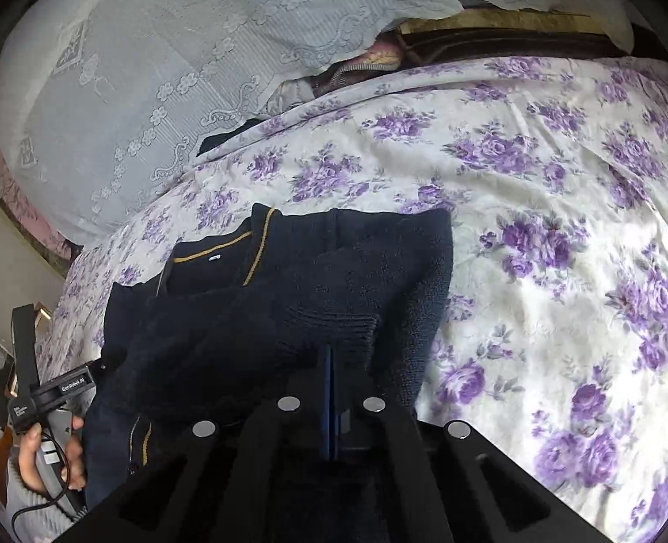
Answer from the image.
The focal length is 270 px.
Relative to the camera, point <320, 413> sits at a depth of 7.5 cm.
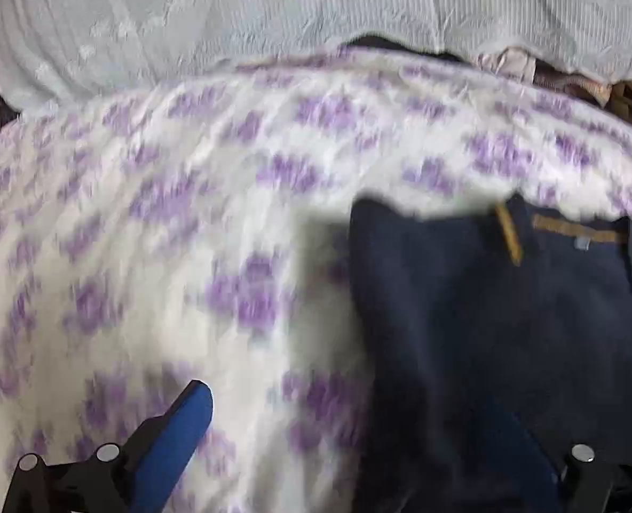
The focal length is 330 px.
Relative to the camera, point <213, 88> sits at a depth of 33.5 cm.
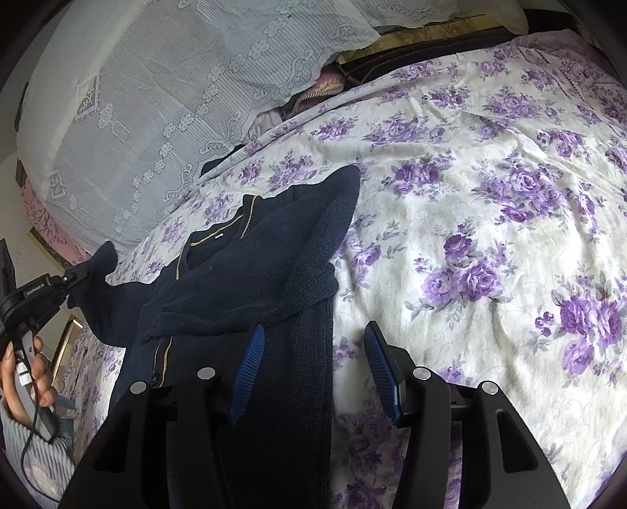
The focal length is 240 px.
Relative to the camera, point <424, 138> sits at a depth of 19.6 cm.
